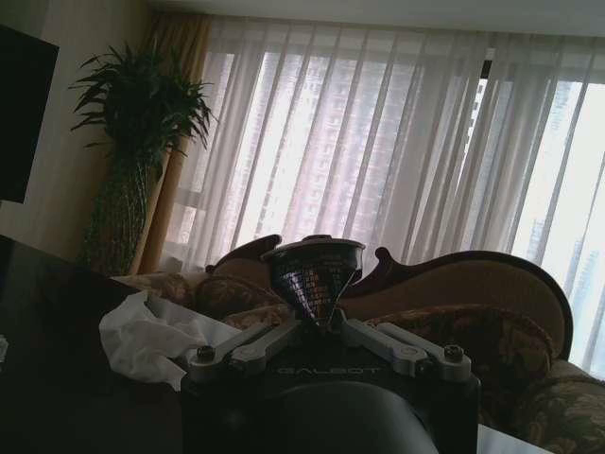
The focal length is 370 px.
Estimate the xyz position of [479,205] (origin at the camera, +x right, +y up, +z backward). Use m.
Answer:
(1.074, 0.140, -2.180)

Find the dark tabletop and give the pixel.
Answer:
(58, 377)

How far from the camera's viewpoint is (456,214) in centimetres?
220.2

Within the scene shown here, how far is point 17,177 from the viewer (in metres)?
2.109

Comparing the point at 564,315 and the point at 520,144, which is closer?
the point at 564,315

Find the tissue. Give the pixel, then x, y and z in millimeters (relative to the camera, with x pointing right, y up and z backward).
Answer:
[146, 339], at (-161, -117, -393)

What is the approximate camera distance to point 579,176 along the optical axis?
6.630 ft

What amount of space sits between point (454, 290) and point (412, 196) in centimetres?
87.7

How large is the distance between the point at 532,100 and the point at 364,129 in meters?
0.978

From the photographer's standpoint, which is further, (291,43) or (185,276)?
(291,43)

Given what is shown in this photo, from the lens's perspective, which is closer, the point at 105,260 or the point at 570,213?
the point at 570,213

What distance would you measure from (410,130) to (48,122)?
2346mm

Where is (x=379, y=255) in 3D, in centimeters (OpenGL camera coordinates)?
(38.4, -12.5, -175.1)

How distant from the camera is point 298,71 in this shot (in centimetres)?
259.1

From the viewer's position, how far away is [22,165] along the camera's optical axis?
2.114 meters

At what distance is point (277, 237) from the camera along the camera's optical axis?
1930 mm

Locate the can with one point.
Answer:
[312,274]

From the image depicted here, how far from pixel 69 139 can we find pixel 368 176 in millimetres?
2072

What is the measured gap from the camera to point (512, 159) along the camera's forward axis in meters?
2.141

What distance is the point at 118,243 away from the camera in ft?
8.332
